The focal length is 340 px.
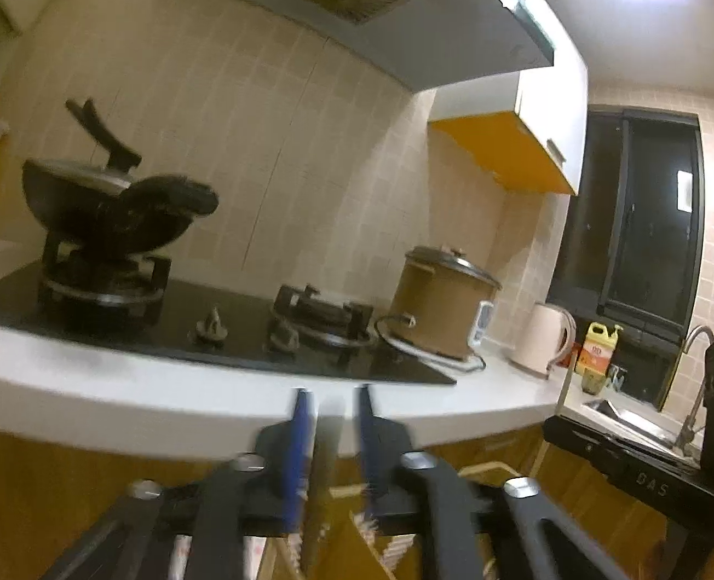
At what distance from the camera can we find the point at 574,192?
1057 millimetres

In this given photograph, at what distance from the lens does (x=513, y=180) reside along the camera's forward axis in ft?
4.029

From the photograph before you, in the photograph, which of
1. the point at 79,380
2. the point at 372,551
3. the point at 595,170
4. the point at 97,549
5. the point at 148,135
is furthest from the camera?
the point at 595,170

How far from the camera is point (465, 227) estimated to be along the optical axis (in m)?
1.246

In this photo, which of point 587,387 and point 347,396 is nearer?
point 347,396

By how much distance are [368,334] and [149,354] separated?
0.482m

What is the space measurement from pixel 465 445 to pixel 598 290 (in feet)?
3.916

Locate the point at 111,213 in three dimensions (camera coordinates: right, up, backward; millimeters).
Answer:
(-284, 96, -312)

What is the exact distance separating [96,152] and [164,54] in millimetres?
291

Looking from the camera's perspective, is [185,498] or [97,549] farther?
[185,498]

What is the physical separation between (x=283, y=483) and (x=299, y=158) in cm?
87.2

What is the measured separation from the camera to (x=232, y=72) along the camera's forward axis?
2.216 ft

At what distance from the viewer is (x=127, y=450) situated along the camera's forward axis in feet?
0.653

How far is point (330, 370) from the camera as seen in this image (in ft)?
1.416

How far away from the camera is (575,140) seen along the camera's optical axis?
3.286ft

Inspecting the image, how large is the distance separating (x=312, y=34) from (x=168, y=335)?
0.890 metres

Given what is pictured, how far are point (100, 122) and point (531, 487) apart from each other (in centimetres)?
53.3

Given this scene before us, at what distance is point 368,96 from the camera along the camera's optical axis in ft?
2.941

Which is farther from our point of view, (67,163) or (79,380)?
(67,163)

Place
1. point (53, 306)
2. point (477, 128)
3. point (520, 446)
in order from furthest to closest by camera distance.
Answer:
point (477, 128), point (520, 446), point (53, 306)

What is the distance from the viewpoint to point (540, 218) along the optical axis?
1.210 m

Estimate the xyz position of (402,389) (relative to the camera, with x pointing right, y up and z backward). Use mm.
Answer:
(65, -139, -455)

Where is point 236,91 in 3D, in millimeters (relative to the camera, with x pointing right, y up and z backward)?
(-288, 504, -698)
